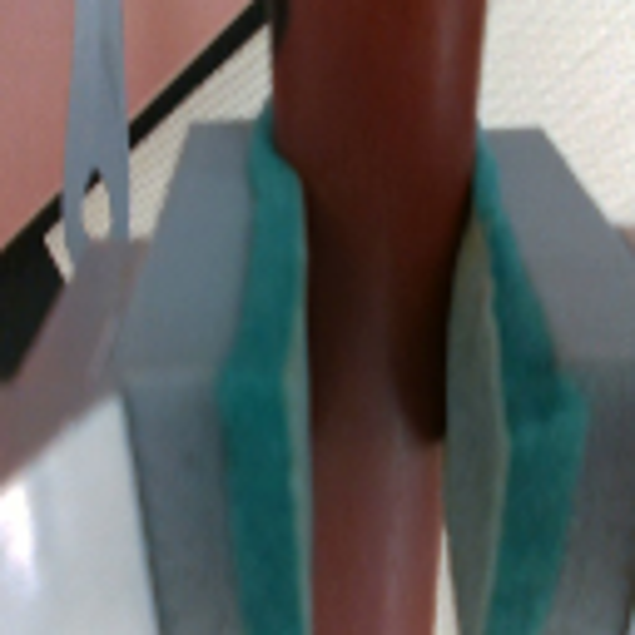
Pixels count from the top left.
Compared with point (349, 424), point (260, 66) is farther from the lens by 16.3 centimeters.
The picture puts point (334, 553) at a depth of 8.3 centimeters.
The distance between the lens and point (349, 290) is 7.1 centimeters.
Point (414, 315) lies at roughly 7.3 centimeters from the camera.
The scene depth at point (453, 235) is 7.2 centimeters.
